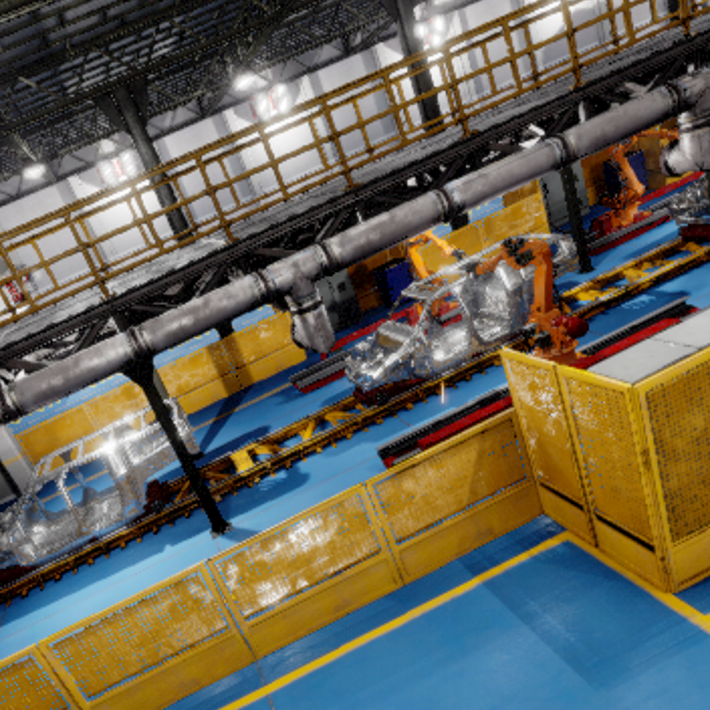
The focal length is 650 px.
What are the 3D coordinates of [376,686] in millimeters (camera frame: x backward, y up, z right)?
(-6245, -3428, 210)

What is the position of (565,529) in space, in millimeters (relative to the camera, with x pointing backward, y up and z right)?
(-7738, -2122, 2453)

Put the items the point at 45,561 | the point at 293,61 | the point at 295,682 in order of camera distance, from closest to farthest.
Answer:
the point at 295,682 < the point at 45,561 < the point at 293,61

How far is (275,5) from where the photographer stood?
58.0ft

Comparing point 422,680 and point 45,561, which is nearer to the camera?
point 422,680

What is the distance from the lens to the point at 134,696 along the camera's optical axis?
264 inches

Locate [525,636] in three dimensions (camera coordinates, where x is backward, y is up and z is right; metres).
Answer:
(-6.33, -2.85, 1.69)

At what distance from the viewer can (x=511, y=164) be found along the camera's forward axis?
10.5 meters

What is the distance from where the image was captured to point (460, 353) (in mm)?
12654

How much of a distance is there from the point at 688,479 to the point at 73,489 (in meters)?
13.5

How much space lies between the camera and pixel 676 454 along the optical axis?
6012 millimetres

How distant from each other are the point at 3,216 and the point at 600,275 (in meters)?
26.1

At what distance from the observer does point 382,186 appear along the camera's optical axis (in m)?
10.4

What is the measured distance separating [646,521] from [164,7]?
16.3 meters

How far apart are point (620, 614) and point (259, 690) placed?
3.84 metres

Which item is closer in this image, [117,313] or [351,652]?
[351,652]

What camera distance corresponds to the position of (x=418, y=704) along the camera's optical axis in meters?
5.88

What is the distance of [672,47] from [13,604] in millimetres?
14355

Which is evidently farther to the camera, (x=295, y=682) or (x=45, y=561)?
(x=45, y=561)

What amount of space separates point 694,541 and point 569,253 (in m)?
7.71

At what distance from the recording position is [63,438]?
53.6 feet

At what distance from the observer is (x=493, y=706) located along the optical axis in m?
5.64

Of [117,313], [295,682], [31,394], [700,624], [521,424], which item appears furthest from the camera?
[117,313]
